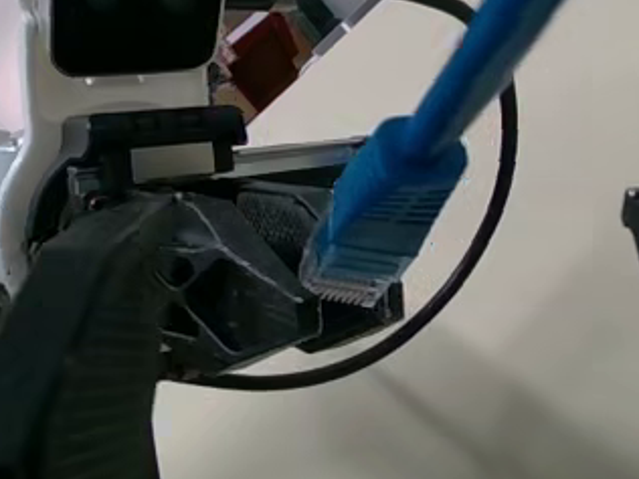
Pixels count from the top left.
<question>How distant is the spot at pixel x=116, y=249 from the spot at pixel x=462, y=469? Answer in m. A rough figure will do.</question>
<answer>0.23 m</answer>
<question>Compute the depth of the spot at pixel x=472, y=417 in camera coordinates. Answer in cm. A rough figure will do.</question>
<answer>29 cm</answer>
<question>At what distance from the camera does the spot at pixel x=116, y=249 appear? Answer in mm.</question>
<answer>80 mm</answer>
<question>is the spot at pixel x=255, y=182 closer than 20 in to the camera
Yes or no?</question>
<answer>yes</answer>
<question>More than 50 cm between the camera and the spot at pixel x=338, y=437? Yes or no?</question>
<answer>no</answer>
